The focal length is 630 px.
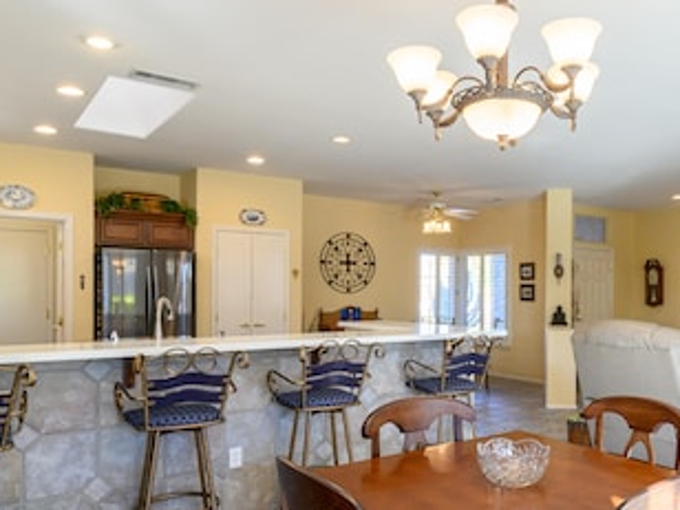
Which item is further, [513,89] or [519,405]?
[519,405]

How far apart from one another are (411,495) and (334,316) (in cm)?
629

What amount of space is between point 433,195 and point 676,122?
11.9 ft

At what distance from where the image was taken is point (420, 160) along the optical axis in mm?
6195

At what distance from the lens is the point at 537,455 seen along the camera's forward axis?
75.3 inches

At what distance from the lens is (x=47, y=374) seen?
3.47 m

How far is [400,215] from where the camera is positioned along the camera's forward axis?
9218 mm

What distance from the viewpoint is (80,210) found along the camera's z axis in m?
6.60

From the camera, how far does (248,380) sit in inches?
155

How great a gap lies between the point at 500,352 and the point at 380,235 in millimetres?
2437

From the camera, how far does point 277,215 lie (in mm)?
7454

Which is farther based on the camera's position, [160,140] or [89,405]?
[160,140]

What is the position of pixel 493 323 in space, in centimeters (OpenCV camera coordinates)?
(229, 101, 907)

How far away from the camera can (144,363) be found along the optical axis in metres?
3.32

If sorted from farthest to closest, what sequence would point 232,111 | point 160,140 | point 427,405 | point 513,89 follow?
point 160,140 → point 232,111 → point 427,405 → point 513,89

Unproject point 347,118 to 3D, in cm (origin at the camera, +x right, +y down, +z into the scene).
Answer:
(10, -101, 482)

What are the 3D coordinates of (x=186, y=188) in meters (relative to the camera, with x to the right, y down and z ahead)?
(-1.58, -0.71, 7.40)

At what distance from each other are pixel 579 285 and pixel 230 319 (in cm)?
487

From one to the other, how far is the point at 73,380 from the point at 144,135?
276 centimetres

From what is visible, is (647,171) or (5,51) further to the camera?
(647,171)

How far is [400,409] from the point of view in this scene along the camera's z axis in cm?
240

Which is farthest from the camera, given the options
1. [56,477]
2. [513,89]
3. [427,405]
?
[56,477]

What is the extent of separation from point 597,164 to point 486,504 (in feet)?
16.5
